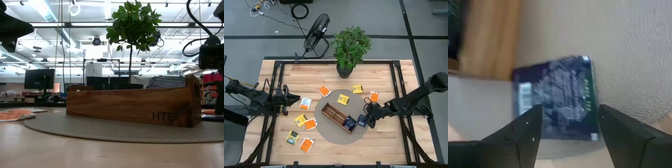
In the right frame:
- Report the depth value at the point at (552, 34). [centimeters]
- around 13.7 cm
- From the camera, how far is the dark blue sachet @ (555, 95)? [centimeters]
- around 11.9 cm
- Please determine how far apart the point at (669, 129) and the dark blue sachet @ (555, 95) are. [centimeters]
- around 7.9 cm
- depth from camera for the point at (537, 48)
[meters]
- around 0.140 m
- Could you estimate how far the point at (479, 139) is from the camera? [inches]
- around 6.0 in
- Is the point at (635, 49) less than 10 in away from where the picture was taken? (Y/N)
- Y
